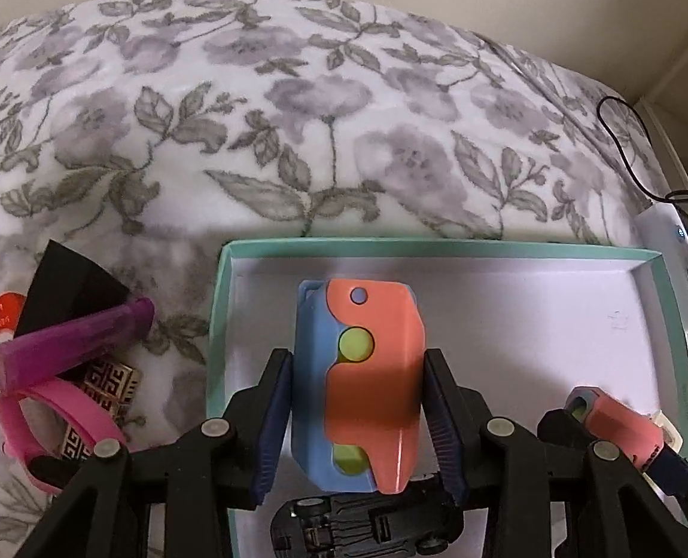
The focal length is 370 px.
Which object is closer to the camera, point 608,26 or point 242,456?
point 242,456

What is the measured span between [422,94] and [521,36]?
0.783 ft

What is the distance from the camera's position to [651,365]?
7.63 inches

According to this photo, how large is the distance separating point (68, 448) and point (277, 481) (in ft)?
0.304

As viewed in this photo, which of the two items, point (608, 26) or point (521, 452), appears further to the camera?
point (608, 26)

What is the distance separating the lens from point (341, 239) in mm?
151

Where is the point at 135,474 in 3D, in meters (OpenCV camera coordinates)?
(-0.048, 0.045, 0.066)

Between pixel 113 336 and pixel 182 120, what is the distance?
0.137 m

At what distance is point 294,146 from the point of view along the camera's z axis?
20.0 centimetres

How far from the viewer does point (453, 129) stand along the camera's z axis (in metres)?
0.230

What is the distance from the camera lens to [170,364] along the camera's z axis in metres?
0.148

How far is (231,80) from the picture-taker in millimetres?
212

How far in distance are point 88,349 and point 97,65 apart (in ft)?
0.758

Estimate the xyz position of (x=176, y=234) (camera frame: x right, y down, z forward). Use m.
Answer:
(-0.083, -0.021, 0.167)

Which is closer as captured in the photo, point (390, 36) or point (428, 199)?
point (428, 199)

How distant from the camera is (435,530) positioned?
0.115m

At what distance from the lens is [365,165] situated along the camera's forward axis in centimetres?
20.4

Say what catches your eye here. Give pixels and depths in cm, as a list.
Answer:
- floral bedspread [248, 106]: 20.6 cm
